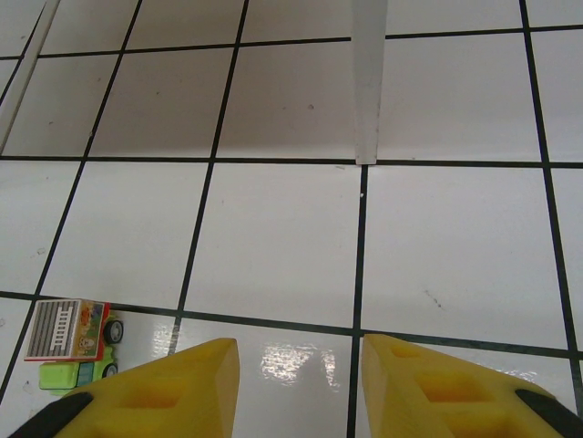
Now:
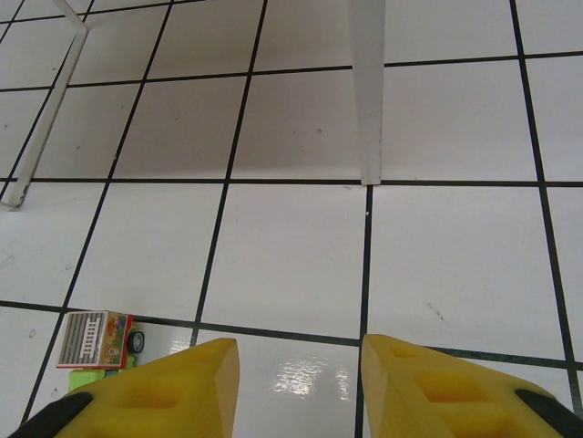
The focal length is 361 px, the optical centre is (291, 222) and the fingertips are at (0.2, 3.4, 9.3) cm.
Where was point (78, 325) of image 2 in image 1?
[49, 314]
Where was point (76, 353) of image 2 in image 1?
[46, 345]
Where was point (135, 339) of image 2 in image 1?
[113, 329]
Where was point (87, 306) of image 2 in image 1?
[61, 293]
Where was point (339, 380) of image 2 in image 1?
[330, 371]
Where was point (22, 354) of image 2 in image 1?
out of view
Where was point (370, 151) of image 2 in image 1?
[366, 128]
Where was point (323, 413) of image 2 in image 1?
[314, 406]
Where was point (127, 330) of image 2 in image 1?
[103, 319]
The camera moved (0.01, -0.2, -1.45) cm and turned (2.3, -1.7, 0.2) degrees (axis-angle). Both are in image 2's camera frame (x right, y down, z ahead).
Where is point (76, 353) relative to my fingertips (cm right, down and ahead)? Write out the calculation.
In image 1: (46, 345)
Lens distortion: small
Corrected for the turn = (46, 345) rotated by (-2.3, 1.7, -0.2) degrees = (58, 360)
Disparity in x = 58 − 76 = -18 px
Pixels from centre = 58 − 291 = -233 px
Depth = (focal length × move right − pixels from centre × move ahead) / disparity = (361 × 0.01 − (-233) × (-1.45)) / (-18) = (3.61 − 337.85) / (-18) = -334.24 / (-18) = 18.6 cm
Right of the camera = (x − centre x) × depth / focal length = (76 − 291) × 18.6 / 361 = -11.1 cm
Down from the camera = (y − centre y) × depth / focal length = (353 − 222) × 18.6 / 361 = 6.7 cm
Offset = (right, down, depth) − fingertips = (-11.1, 6.7, 18.6) − (0.2, 3.4, 9.3) = (-11.3, 3.3, 9.3) cm
Is that point where the fingertips would close? no
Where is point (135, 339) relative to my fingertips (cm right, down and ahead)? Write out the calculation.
In image 1: (113, 329)
Lens distortion: small
Corrected for the turn = (113, 329) rotated by (-2.3, 1.7, -0.2) degrees = (124, 344)
Disparity in x = 124 − 135 = -11 px
Pixels from centre = 124 − 291 = -167 px
Depth = (focal length × move right − pixels from centre × move ahead) / disparity = (361 × 0.01 − (-167) × (-1.45)) / (-11) = (3.61 − 242.15) / (-11) = -238.54 / (-11) = 21.7 cm
Right of the camera = (x − centre x) × depth / focal length = (135 − 291) × 21.7 / 361 = -9.4 cm
Down from the camera = (y − centre y) × depth / focal length = (339 − 222) × 21.7 / 361 = 7.0 cm
Offset = (right, down, depth) − fingertips = (-9.4, 7.0, 21.7) − (0.2, 3.4, 9.3) = (-9.6, 3.6, 12.4) cm
Is that point where the fingertips would close? no
